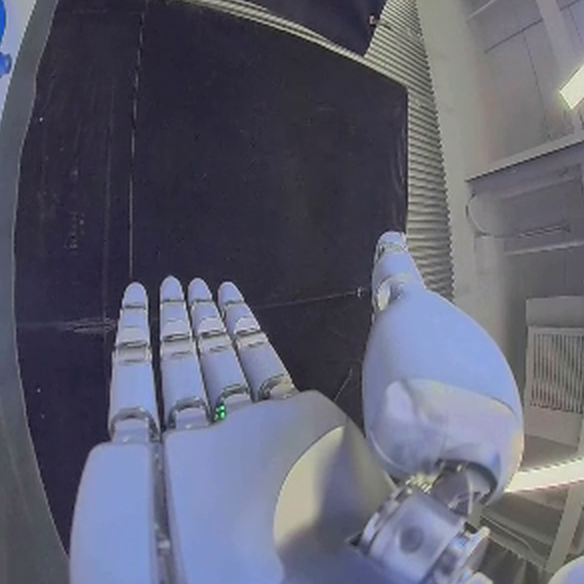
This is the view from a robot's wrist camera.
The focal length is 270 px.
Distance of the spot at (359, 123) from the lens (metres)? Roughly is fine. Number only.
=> 0.95
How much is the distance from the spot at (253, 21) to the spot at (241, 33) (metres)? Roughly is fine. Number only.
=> 0.06
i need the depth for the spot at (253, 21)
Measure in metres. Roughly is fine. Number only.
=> 0.72
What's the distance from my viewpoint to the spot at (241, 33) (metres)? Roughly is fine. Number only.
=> 0.71
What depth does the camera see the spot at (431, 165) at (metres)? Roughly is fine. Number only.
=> 1.24
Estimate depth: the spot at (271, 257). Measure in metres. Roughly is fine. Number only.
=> 0.90
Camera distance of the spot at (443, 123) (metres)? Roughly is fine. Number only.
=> 1.30
